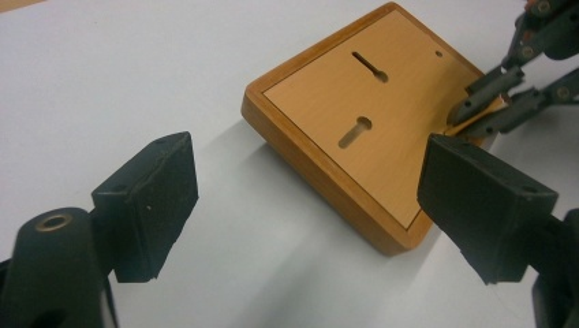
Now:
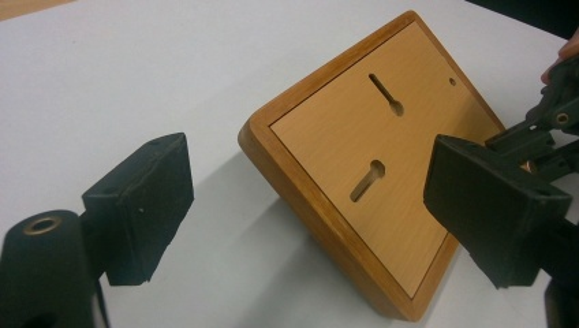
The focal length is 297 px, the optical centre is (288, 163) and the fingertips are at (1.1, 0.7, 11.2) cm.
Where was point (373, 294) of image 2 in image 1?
[369, 229]
